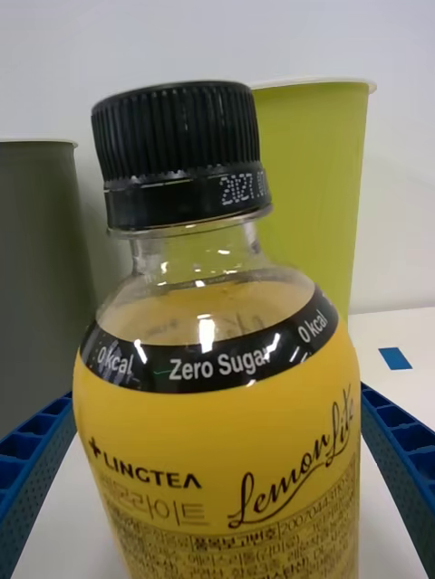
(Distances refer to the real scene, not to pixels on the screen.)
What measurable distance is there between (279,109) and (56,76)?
276mm

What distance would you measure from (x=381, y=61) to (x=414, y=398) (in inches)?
12.24

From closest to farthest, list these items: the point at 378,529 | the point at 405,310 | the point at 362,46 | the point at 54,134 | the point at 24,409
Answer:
the point at 378,529 → the point at 24,409 → the point at 362,46 → the point at 54,134 → the point at 405,310

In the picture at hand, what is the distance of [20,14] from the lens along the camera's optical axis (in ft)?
1.085

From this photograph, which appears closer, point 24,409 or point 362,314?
point 24,409

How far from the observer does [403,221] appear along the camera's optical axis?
1.299 ft

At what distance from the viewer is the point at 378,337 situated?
377mm

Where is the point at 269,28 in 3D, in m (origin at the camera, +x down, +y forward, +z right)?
(-0.246, 0.329, 0.050)

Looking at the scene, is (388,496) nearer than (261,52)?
Yes

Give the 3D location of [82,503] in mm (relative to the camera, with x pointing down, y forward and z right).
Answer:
(140, 231, -88)

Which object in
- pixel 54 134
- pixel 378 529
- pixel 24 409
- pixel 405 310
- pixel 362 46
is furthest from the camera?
pixel 405 310

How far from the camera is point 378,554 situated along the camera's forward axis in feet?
0.589

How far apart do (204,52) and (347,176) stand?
21.0cm

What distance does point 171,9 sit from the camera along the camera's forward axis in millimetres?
326

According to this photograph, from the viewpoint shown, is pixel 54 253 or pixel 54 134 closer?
pixel 54 253

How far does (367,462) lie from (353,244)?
158mm

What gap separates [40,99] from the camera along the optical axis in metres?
0.359

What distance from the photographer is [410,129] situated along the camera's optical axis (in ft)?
1.177

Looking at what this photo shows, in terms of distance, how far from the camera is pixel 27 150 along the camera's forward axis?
0.812 feet

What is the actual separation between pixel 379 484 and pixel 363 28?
15.01 inches

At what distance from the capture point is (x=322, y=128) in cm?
20.4

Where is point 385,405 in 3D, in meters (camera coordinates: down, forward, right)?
(0.041, 0.124, 0.060)

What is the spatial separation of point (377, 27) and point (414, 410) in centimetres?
34.1
